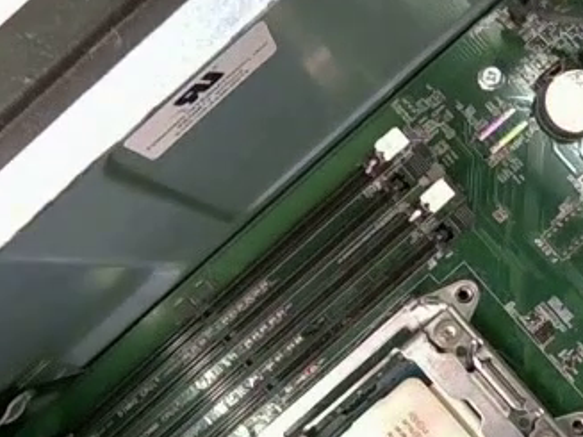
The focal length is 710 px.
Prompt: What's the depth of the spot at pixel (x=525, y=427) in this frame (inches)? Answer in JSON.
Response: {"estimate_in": 8.4}

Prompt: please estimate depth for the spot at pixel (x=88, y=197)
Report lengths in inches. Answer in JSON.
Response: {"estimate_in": 4.8}

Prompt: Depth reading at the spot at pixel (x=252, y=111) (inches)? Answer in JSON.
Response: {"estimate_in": 5.9}

